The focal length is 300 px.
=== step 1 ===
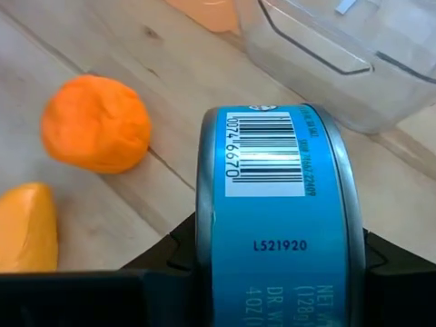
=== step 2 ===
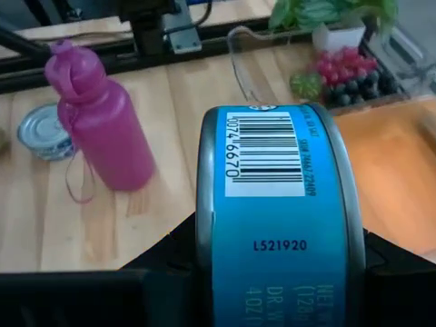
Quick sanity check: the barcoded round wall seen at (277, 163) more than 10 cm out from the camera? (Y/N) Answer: N
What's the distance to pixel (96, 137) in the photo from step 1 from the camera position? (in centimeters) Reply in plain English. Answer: The camera sees pixel (96, 137) in the photo from step 1 at a depth of 20.3 cm.
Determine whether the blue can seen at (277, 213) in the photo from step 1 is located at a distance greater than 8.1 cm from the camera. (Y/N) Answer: N
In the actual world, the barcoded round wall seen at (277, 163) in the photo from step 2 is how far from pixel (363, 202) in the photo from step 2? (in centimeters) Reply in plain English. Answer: Straight-line distance, the barcoded round wall seen at (277, 163) in the photo from step 2 to pixel (363, 202) in the photo from step 2: 35.3 cm.
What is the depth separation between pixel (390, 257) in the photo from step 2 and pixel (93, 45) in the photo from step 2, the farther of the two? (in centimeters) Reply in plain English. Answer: Pixel (93, 45) in the photo from step 2 sits deeper in the scene than pixel (390, 257) in the photo from step 2, by 49.5 cm.
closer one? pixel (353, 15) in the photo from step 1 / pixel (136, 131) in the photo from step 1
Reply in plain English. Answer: Of pixel (136, 131) in the photo from step 1 and pixel (353, 15) in the photo from step 1, the one nearer the lens is pixel (136, 131) in the photo from step 1.
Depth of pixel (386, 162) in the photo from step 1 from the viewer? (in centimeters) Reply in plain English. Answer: The distance between the lens and pixel (386, 162) in the photo from step 1 is 22.5 cm.
